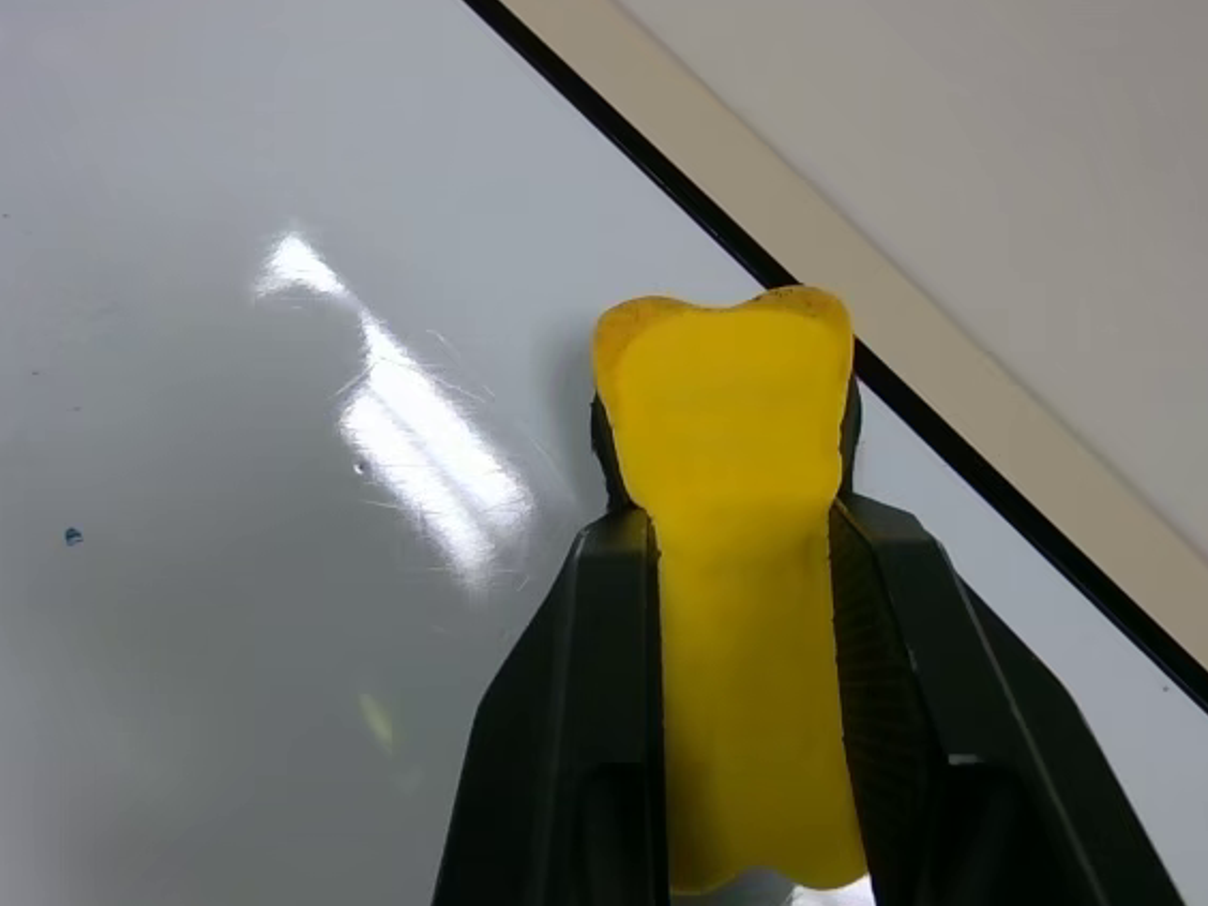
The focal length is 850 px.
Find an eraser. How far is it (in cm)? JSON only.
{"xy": [725, 390], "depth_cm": 10.0}
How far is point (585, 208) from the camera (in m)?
0.13
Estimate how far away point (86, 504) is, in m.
0.11
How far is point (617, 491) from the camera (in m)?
0.10
